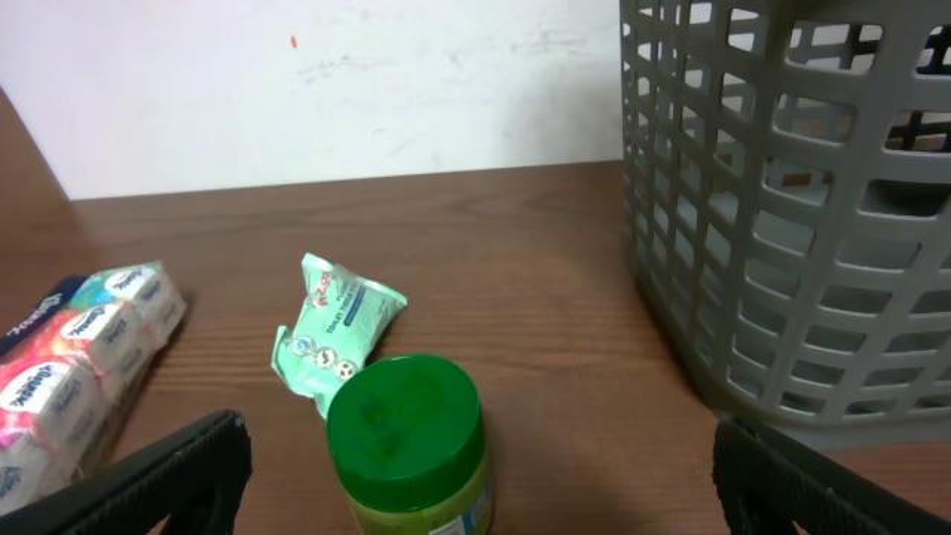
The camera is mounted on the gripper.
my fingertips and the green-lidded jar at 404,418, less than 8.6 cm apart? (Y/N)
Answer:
N
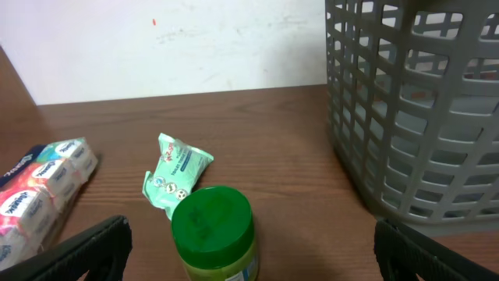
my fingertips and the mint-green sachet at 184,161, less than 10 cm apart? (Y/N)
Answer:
N
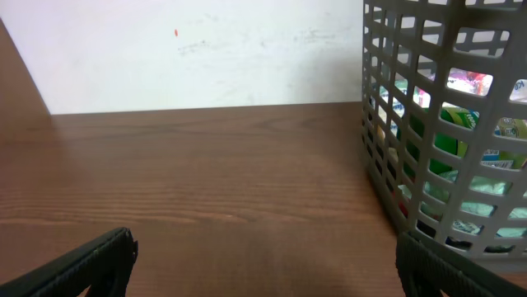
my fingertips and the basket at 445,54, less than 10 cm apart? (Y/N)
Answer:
N
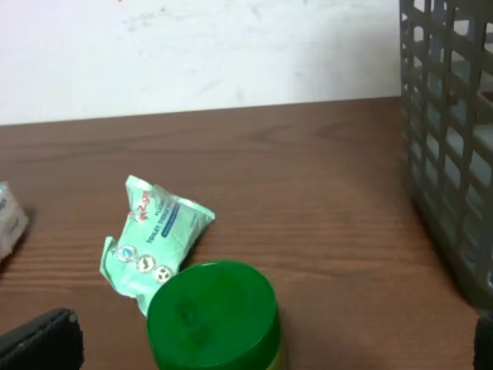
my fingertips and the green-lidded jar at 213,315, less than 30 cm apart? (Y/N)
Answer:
Y
